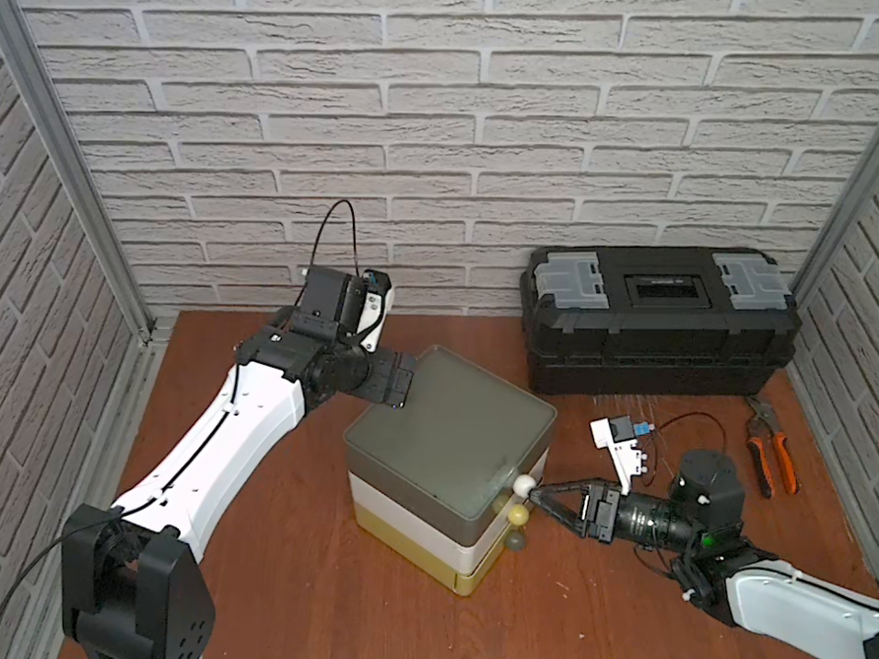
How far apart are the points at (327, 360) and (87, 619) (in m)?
0.281
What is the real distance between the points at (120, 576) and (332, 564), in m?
0.451
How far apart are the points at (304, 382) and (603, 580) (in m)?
0.557
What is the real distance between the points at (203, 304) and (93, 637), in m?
0.846
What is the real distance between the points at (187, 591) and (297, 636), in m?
0.450
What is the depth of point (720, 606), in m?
0.662
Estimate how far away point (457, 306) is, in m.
1.238
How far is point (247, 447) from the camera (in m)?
0.536
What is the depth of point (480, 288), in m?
1.208
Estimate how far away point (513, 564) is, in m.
0.943
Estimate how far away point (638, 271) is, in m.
1.069
